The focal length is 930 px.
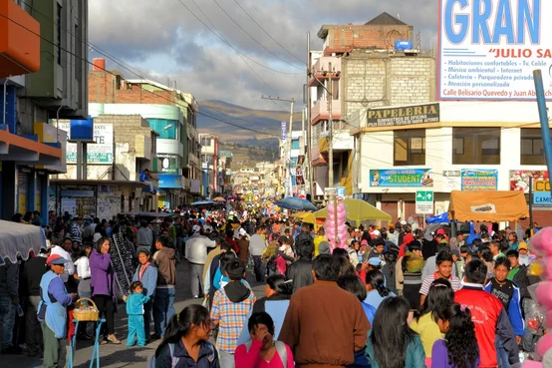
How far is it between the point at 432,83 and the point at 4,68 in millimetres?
35165

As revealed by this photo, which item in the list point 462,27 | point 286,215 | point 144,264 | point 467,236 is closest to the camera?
point 144,264

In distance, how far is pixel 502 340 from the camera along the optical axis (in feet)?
27.9

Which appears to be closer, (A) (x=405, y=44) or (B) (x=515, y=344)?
(B) (x=515, y=344)

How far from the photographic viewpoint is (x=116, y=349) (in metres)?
14.2

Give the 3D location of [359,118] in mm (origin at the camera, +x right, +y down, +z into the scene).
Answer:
(4355, -3442, 48517)

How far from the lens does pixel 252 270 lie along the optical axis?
32.2 meters

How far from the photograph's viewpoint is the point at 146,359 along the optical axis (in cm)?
1319

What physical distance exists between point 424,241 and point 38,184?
19454 mm

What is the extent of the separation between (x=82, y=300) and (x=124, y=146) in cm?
4622

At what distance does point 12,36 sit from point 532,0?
947 inches

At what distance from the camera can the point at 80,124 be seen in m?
41.0

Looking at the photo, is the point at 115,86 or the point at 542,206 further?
the point at 115,86

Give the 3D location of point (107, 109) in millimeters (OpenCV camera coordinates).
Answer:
(-13899, -6150, 76450)

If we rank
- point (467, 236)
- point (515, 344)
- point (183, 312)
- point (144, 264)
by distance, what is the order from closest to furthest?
point (183, 312) → point (515, 344) → point (144, 264) → point (467, 236)

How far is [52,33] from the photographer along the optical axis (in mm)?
31834

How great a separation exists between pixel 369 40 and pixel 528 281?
52665 mm

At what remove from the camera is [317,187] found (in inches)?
2610

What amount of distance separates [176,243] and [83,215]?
27.0ft

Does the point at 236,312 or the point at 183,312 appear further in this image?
the point at 236,312

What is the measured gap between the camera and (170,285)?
1534cm

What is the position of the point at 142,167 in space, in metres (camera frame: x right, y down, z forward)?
(-8.89, -1.13, 62.04)

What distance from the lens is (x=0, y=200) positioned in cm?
3041
